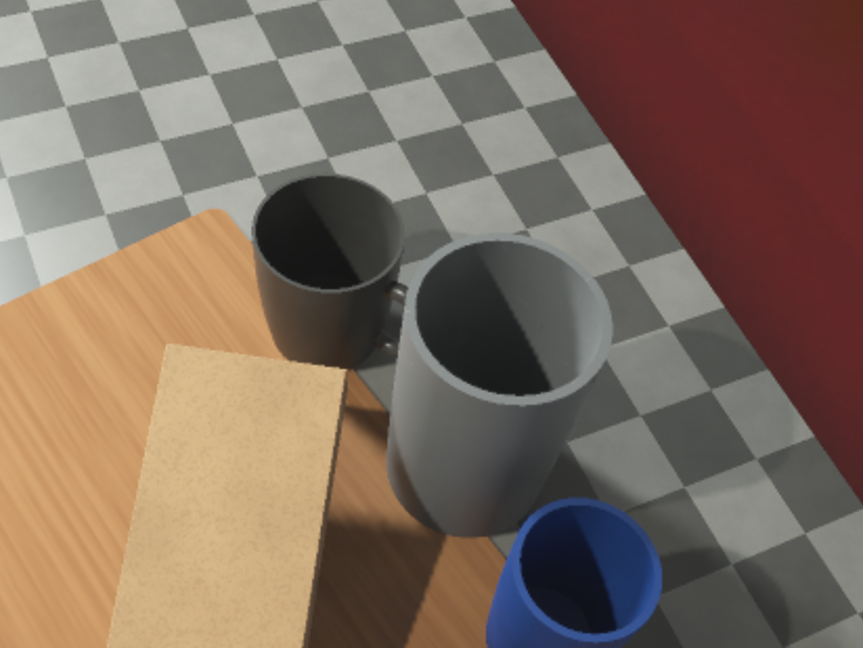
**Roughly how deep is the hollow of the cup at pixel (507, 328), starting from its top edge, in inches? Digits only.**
5.8

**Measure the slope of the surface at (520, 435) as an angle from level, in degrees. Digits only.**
90

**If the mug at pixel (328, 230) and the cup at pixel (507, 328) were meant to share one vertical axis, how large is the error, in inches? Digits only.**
4.9

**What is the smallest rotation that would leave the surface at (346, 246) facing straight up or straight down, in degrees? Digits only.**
84

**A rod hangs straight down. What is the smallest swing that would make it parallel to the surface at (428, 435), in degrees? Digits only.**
0

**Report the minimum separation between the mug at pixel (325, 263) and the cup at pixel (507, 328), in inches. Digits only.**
0.4

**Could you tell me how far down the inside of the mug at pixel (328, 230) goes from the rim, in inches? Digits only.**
3.2

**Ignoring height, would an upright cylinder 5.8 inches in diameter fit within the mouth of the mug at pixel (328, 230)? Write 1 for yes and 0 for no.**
0

